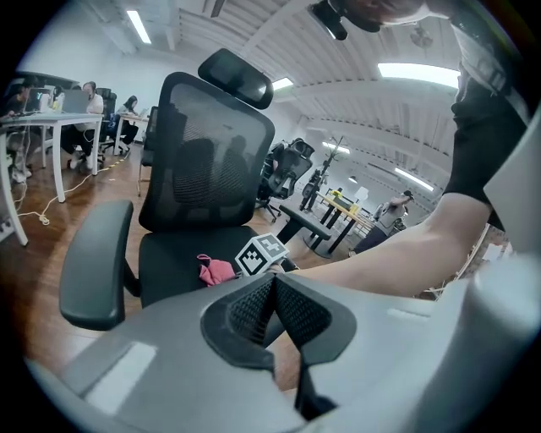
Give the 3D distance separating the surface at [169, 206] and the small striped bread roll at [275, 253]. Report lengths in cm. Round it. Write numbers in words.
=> not in the image
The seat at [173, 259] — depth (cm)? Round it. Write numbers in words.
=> thirty centimetres
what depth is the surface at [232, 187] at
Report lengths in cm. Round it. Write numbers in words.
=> forty-eight centimetres
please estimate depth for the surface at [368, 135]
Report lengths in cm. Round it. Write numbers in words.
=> two hundred forty-seven centimetres
